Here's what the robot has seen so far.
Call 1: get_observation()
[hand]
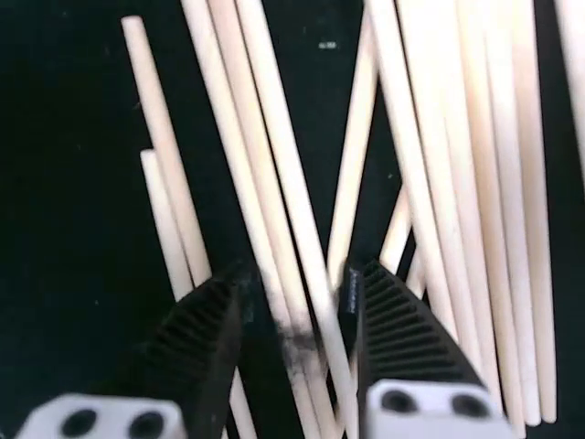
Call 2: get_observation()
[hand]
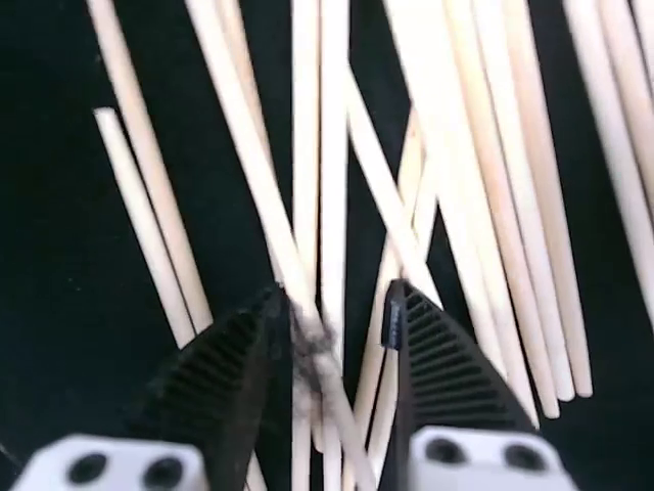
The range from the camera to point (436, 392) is 9 centimeters.
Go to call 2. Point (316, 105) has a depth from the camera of 11 centimeters.
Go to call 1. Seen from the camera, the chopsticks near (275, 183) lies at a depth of 11 centimeters.
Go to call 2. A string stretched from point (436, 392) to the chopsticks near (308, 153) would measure 6 centimeters.
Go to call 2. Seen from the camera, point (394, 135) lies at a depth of 11 centimeters.
